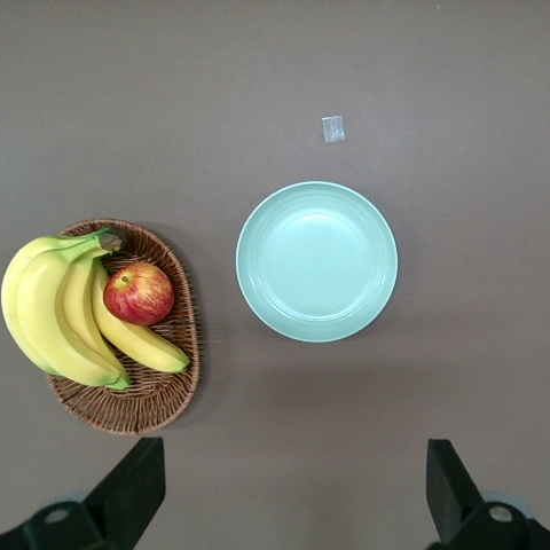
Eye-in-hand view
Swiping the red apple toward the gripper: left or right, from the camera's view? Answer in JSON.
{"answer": "right"}
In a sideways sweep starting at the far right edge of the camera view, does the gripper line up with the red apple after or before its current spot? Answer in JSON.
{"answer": "after"}
